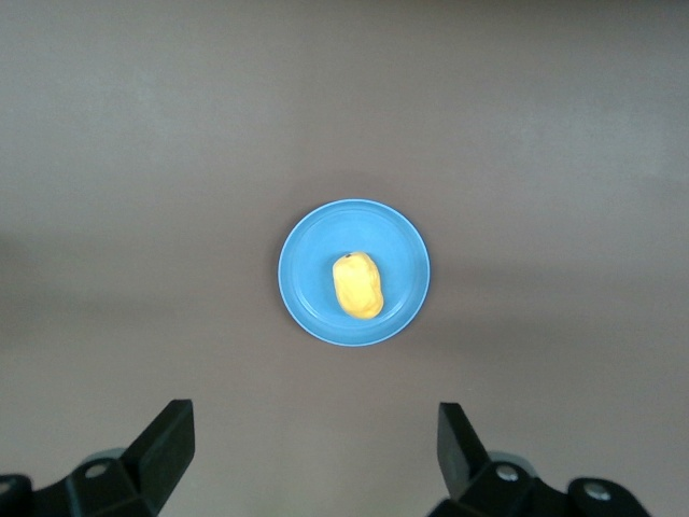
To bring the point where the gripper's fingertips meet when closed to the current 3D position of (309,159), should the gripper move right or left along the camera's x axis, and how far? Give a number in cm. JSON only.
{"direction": "left", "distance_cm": 3.8}

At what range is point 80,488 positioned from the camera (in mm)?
99

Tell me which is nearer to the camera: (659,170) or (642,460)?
(659,170)

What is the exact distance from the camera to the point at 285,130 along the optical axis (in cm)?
52.7

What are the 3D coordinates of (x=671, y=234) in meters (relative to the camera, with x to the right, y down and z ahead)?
(0.443, -0.035, 0.563)

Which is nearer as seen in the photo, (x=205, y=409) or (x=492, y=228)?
(x=492, y=228)

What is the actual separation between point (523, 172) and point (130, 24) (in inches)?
20.61

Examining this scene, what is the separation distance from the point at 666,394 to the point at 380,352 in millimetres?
429

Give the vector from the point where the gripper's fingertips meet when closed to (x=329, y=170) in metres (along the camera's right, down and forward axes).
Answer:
(-0.011, -0.175, 0.374)

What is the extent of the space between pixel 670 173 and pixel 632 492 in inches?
18.91

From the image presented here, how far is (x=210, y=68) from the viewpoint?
1.674 feet

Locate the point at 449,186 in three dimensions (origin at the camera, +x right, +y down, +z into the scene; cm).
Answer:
(13.4, -9.6, 54.5)

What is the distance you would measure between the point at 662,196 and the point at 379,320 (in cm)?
41.5

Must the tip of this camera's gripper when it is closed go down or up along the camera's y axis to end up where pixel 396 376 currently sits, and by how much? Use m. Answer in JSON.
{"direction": "down", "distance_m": 0.106}

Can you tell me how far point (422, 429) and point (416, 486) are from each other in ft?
0.320

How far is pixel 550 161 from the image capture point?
54.2cm

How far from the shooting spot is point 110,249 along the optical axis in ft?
1.806

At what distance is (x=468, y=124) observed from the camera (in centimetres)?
53.1

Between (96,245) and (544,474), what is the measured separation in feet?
2.379

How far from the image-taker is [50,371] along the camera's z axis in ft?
1.905

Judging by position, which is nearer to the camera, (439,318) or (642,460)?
(439,318)

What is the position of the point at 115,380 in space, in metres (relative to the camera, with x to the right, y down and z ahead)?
(-0.328, 0.171, 0.586)

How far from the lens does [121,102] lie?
0.515m

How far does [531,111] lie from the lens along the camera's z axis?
1.737 ft

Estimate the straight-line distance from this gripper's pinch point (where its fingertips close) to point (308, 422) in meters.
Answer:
0.478
